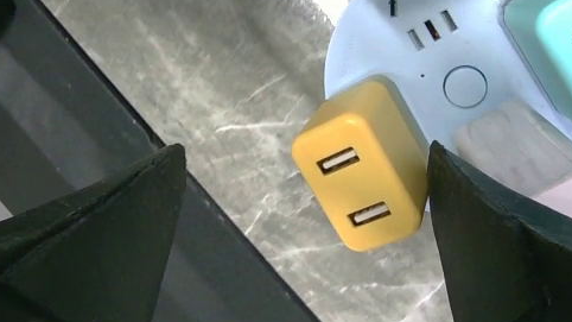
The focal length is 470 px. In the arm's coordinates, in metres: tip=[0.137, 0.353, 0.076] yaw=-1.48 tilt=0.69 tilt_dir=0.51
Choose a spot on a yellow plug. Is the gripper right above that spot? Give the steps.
Yellow plug: pixel (360, 153)
Going straight down, the gripper lands at: (303, 156)
Gap right in the picture ≈ 0.022 m
Gap up in the picture ≈ 0.007 m
Picture right, in the arm's axes = (cos(yaw), sin(yaw)) = (cos(-1.48), sin(-1.48)) = (0.091, -0.996)
Picture up, in the arm's axes = (-sin(yaw), cos(yaw)) = (0.996, 0.091)
Move = gap right × picture right + gap up × picture up = 0.022 × (0.091, -0.996) + 0.007 × (0.996, 0.091) = (0.009, -0.021) m
Goal = tip + move = (0.137, 0.353) + (0.009, -0.021) = (0.146, 0.332) m
Length of the move = √(0.009² + (-0.021)²) = 0.023 m
Lined up (within 0.02 m)? 0.023 ≥ 0.02, so no
